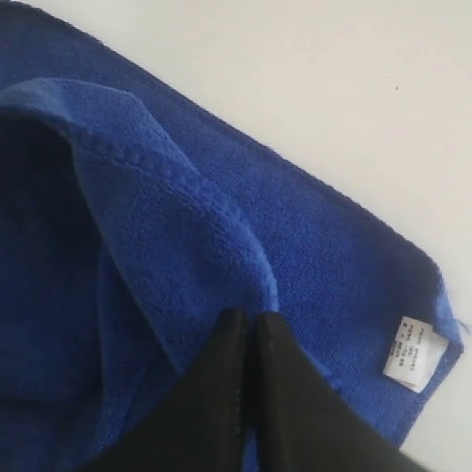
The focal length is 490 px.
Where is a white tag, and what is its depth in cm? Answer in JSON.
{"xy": [417, 349], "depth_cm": 19.6}
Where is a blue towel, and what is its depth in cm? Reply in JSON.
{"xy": [105, 215], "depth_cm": 13.8}
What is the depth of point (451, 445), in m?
0.207
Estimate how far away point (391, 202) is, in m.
0.229
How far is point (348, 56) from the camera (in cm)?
24.3
